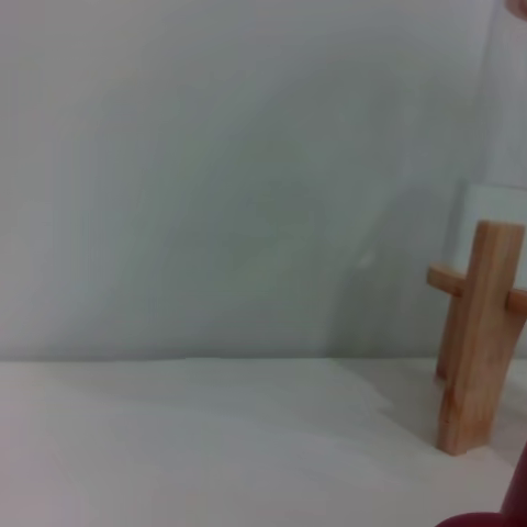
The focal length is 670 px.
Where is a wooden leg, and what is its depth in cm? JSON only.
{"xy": [489, 329], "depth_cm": 40.0}
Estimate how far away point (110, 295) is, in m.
0.48
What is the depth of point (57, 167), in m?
0.45
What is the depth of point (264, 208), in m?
0.52
